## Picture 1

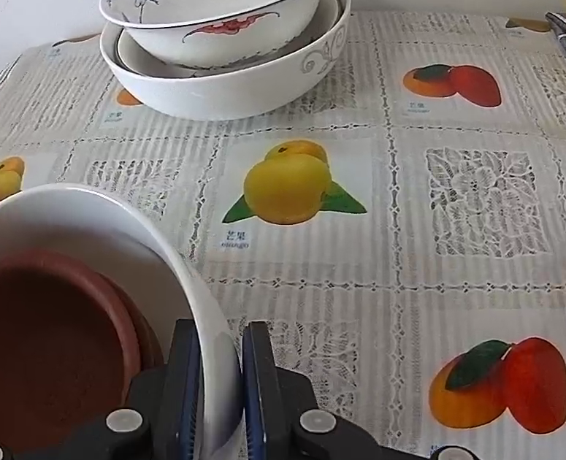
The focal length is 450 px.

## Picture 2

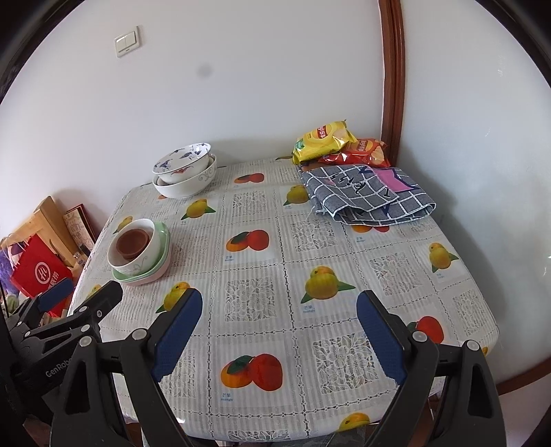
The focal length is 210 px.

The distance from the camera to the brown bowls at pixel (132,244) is 34.6 centimetres.
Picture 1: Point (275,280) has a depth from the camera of 25.8 centimetres.
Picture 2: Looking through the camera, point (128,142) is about 54.2 centimetres away.
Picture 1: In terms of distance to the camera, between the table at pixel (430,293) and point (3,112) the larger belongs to point (3,112).
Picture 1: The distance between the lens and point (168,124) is 34.1 centimetres.
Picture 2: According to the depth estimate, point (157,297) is 32.6 centimetres from the camera.
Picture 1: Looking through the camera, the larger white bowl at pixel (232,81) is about 26.6 centimetres away.
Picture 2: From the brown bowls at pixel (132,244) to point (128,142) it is 45.0 centimetres.
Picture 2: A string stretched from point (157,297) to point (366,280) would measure 36.4 centimetres.
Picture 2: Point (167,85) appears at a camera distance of 45.6 centimetres.
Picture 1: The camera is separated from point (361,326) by 23.7 centimetres.
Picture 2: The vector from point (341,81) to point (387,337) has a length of 70.8 centimetres.
